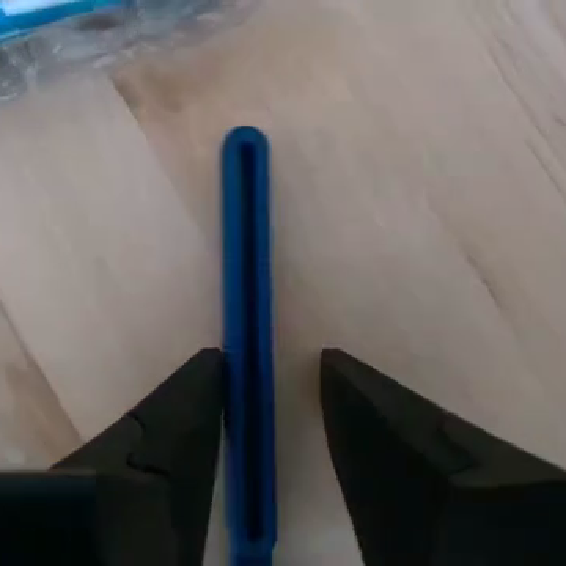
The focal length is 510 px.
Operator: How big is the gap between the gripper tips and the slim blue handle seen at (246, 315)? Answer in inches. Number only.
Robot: 0.7
